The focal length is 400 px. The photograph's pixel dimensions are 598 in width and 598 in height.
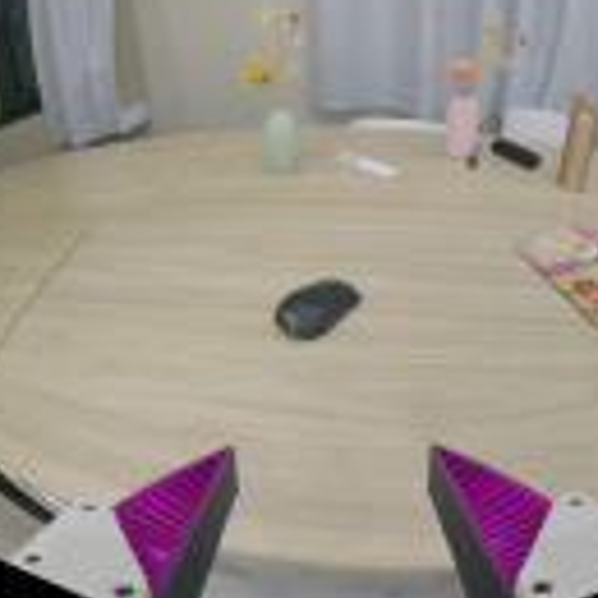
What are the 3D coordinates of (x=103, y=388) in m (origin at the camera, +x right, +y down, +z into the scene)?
(-0.223, 0.099, 0.409)

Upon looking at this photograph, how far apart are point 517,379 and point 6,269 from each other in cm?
85.8

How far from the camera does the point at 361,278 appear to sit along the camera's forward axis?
1.698 ft

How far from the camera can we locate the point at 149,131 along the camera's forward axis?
59.08 inches

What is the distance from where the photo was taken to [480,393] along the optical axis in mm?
367

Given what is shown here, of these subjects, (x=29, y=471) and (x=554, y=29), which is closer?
(x=29, y=471)

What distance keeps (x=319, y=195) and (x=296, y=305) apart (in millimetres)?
325

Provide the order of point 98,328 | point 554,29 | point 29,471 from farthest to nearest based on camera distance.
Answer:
1. point 554,29
2. point 98,328
3. point 29,471

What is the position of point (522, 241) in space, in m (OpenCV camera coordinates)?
(0.345, -0.091, 0.555)

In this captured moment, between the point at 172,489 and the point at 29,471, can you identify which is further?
the point at 29,471

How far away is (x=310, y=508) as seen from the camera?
30.0 cm

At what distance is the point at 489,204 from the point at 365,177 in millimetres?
244

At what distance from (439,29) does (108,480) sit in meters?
1.420

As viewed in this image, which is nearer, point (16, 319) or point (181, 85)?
point (16, 319)

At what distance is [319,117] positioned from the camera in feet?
4.562

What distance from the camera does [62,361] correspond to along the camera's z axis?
1.459 ft

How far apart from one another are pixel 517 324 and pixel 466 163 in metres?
0.498

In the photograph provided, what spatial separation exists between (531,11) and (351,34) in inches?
24.74

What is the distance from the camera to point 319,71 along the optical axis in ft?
4.012

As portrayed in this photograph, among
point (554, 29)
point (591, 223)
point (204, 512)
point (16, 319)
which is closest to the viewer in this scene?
point (204, 512)

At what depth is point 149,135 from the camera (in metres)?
1.516

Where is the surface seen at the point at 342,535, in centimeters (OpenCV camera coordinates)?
(3.1, 18.8, 27.9)

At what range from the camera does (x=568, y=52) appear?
0.970 m
